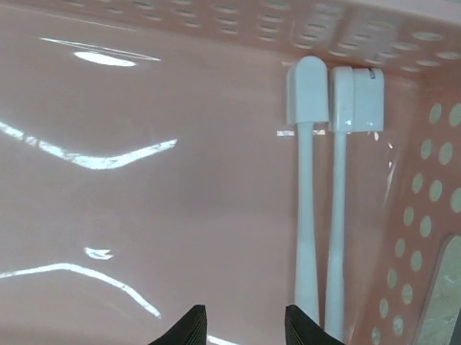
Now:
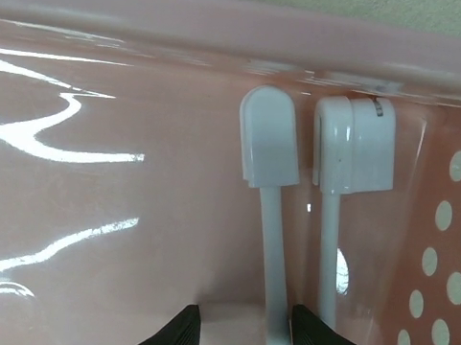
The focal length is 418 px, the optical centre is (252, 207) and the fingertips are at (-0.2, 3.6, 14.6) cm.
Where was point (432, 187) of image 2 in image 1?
[418, 132]
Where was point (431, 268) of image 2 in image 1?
[418, 187]
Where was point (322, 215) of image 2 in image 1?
[334, 150]
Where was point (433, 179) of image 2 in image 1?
[419, 127]
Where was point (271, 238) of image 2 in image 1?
[304, 168]
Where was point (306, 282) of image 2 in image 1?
[325, 206]
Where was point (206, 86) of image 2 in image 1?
[260, 65]
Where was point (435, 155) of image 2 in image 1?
[420, 111]
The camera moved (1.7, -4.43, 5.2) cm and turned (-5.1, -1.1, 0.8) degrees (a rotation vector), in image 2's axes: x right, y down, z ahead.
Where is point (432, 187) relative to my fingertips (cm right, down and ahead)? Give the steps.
Same point in image 1: (418, 132)
Lens distortion: small
Without the rotation = (418, 132) rotated by (5.1, 1.1, -0.8) degrees = (430, 90)
Shift in y = 90 - 187 = -97 px
Pixels from centre = 90 - 207 = -117 px
Depth = (focal length * move down - pixels from centre * move ahead) / shift = (418 * (-4.43) - (-117) * 5.2) / (-97) = (-1851.74 - (-608.4)) / (-97) = -1243.34 / (-97) = 12.8 cm
Right of the camera = (x - centre x) * depth / focal length = (432 - 252) * 12.8 / 418 = 5.5 cm
Down from the camera = (y - centre y) * depth / focal length = (187 - 207) * 12.8 / 418 = -0.6 cm
From the fingertips = (right, down, depth) - fingertips = (5.5, -0.6, 12.8) - (-0.2, 3.6, 14.6) = (5.7, -4.2, -1.8) cm
Would closing now pinch that exact spot? no
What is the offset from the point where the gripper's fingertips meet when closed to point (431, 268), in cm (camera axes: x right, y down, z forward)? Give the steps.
Same point in image 1: (418, 187)
Lens distortion: small
Without the rotation = (418, 187) rotated by (5.1, 1.1, -0.8) degrees = (428, 147)
Shift in y = 147 - 268 = -121 px
Pixels from centre = 147 - 207 = -60 px
Depth = (focal length * move down - pixels from centre * move ahead) / shift = (418 * (-4.43) - (-60) * 5.2) / (-121) = (-1851.74 - (-312)) / (-121) = -1539.74 / (-121) = 12.7 cm
Right of the camera = (x - centre x) * depth / focal length = (431 - 252) * 12.7 / 418 = 5.4 cm
Down from the camera = (y - centre y) * depth / focal length = (268 - 207) * 12.7 / 418 = 1.9 cm
From the fingertips = (right, down, depth) - fingertips = (5.4, 1.9, 12.7) - (-0.2, 3.6, 14.6) = (5.6, -1.7, -1.9) cm
Would closing now pinch that exact spot? no
